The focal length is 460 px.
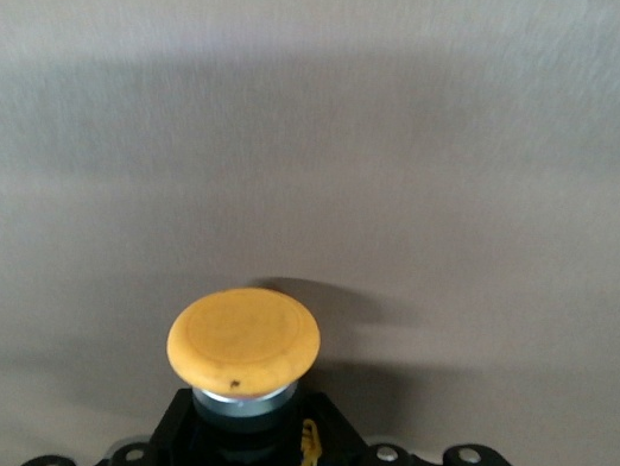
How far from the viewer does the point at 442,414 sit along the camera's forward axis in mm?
145

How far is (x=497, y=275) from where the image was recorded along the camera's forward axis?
129 millimetres

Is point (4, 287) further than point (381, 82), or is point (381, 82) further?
point (4, 287)

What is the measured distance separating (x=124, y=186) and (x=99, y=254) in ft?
0.087

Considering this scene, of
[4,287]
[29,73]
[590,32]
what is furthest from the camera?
[4,287]

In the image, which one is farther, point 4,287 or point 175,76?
point 4,287

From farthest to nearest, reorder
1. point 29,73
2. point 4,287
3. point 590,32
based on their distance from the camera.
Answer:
point 4,287, point 29,73, point 590,32

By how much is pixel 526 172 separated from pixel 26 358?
0.182 meters

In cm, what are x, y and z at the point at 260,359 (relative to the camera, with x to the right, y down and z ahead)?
(-1.2, 3.2, 11.4)

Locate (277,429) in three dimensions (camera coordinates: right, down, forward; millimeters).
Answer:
(-9, 54, 125)

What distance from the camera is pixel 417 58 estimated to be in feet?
0.378

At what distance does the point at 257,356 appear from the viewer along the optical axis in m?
0.115

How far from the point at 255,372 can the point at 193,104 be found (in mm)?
75

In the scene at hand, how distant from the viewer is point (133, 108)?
13.1 centimetres

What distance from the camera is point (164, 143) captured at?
0.133m

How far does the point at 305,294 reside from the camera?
0.459 ft

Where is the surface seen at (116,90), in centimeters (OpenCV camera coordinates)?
(-5.6, -4.1, 13.0)

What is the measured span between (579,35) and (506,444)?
11.7cm

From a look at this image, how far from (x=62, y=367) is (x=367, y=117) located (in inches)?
5.59

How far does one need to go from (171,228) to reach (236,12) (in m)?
0.065

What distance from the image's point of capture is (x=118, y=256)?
14.7 centimetres

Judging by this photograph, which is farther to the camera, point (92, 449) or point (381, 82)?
point (92, 449)

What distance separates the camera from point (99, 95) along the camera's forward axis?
131 millimetres
